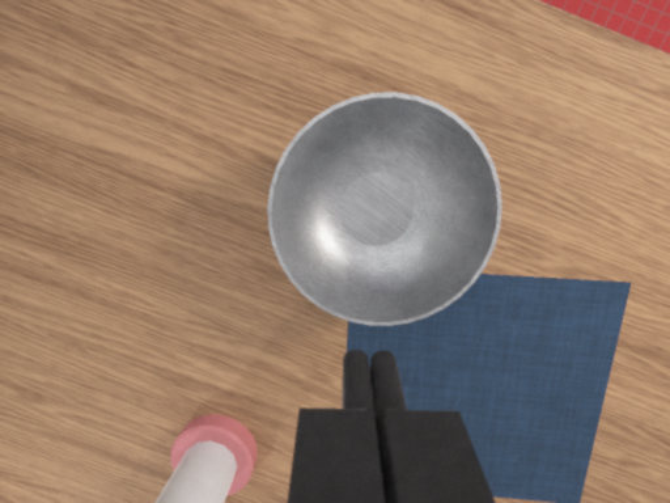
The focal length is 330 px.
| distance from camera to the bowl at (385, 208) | 30.5 cm |
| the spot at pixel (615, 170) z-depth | 29.2 cm |
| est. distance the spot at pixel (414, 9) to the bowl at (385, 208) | 16.5 cm |
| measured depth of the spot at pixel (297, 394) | 35.4 cm |
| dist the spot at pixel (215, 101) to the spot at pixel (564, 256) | 35.0 cm |
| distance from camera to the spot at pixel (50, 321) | 35.3 cm |
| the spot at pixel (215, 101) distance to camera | 29.9 cm |
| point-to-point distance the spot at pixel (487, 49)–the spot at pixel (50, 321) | 50.0 cm |
